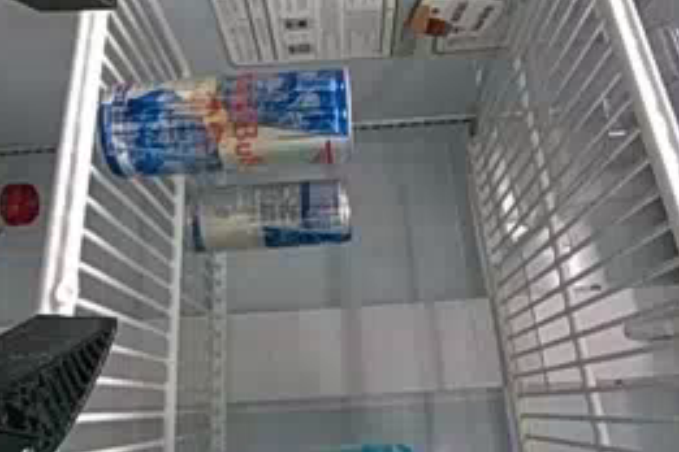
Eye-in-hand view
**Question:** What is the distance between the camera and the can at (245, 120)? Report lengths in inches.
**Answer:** 11 in

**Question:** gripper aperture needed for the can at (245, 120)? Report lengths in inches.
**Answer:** 2 in

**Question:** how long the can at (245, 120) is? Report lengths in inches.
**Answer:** 5 in

